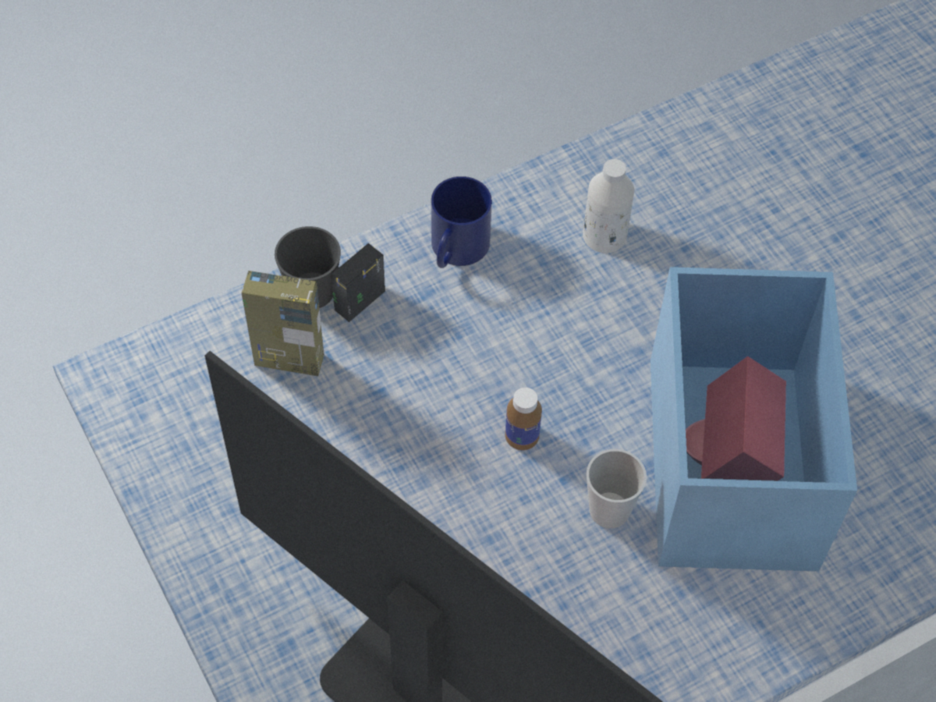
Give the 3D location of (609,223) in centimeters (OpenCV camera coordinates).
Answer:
(19.3, -17.3, 223.4)

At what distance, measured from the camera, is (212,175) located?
3.55 meters

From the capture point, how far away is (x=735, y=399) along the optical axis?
2.01 m

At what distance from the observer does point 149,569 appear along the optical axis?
120.32 inches

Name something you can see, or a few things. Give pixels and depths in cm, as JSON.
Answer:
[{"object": "bottle", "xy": [608, 208], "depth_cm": 220.6}]

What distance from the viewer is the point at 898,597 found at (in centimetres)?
202.4

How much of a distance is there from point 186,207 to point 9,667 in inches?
41.55

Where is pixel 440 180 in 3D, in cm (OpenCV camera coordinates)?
(-6.0, -36.8, 354.8)

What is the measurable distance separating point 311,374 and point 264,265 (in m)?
1.28

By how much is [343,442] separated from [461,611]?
1.658ft

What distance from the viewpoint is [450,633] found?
1741 millimetres

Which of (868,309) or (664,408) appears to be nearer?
(664,408)

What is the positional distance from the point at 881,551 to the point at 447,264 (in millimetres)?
686

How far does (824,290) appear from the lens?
2015 mm

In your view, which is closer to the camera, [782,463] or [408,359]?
[782,463]

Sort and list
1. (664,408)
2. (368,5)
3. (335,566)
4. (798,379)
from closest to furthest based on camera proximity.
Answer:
(335,566) → (664,408) → (798,379) → (368,5)

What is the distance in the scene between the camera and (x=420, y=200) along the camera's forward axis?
11.544 ft

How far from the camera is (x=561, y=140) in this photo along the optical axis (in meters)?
3.61
